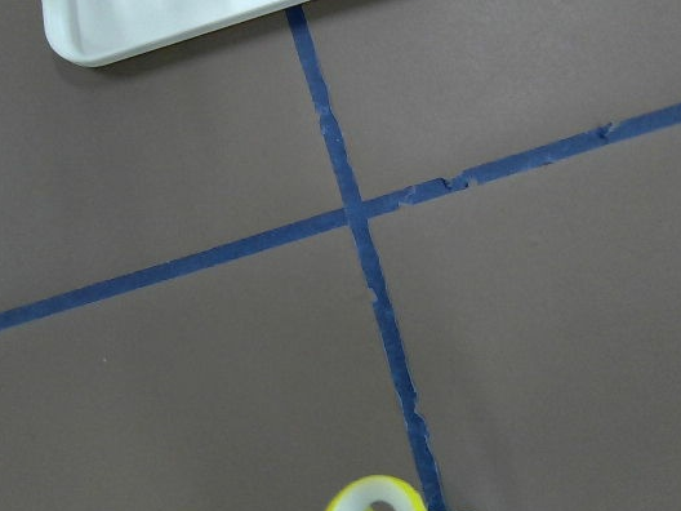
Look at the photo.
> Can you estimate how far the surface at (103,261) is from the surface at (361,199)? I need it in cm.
Around 14.8 centimetres.
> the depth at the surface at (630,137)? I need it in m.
Around 0.297 metres.
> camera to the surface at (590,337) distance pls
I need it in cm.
Around 28.2 centimetres.
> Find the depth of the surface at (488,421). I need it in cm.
Around 28.1 centimetres.
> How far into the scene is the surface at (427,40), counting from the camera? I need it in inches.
Around 12.8 inches.
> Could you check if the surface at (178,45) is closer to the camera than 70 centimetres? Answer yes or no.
Yes.
